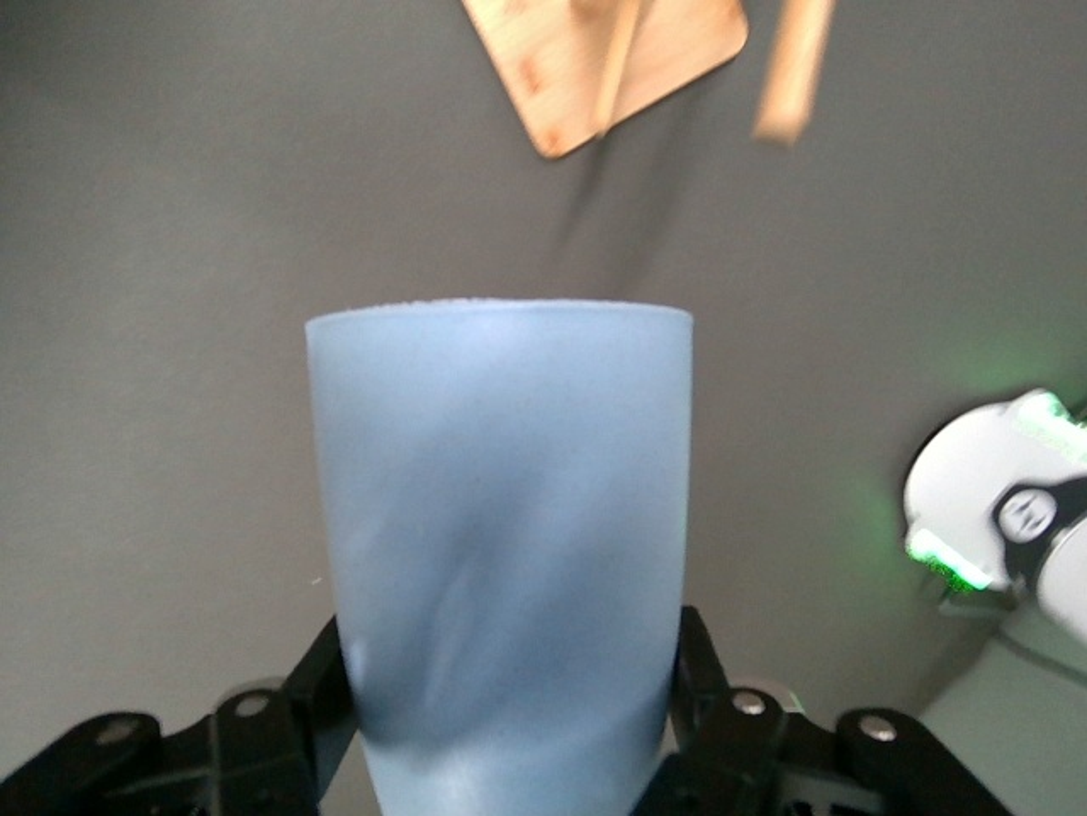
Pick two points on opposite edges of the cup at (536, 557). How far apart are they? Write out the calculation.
True size ≈ 7.0 cm
Endpoints: (330, 557), (683, 557)
Size in the image = 683 − 330 = 353 px
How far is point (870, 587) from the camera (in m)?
0.668
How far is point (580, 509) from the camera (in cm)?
11.1
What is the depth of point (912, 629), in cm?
70.4
